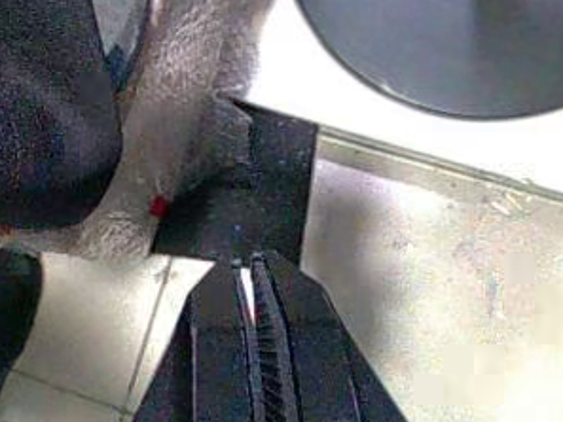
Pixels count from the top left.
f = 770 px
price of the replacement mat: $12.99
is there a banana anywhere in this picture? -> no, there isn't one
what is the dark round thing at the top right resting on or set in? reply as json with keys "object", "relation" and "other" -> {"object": "dark round thing", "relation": "on", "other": "white surface"}
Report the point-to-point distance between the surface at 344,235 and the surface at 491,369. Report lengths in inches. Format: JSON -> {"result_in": 7}
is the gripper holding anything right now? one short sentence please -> the gripper doesn't appear to be holding anything.
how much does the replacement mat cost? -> $12.99
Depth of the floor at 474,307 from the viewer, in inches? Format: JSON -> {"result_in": 27}
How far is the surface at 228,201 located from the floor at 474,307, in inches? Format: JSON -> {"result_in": 9}
